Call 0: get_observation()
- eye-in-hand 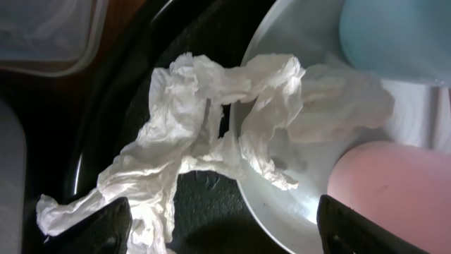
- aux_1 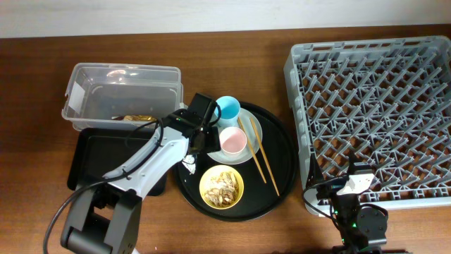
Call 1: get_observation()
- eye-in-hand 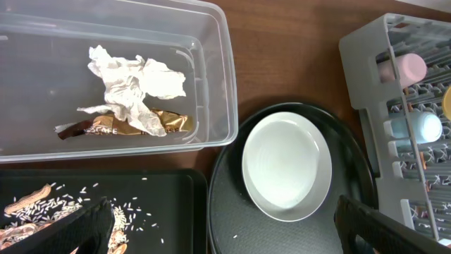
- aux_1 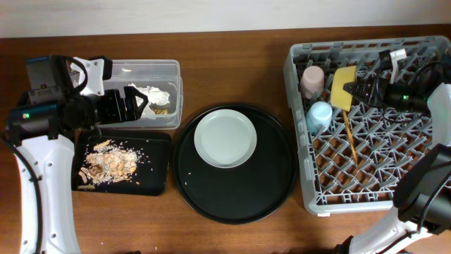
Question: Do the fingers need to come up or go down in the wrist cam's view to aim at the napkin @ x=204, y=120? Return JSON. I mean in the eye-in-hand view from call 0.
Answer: {"value": "up"}

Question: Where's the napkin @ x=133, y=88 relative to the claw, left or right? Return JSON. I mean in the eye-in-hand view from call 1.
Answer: {"value": "left"}

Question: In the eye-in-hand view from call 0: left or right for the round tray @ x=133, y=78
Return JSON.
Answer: {"value": "left"}

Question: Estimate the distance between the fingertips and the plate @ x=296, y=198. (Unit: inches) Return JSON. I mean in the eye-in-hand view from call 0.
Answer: {"value_in": 2.8}

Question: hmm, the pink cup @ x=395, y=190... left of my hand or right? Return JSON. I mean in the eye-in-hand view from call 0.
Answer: {"value": "right"}

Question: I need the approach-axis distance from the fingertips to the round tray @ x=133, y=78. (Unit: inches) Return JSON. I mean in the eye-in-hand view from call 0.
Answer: {"value_in": 2.0}

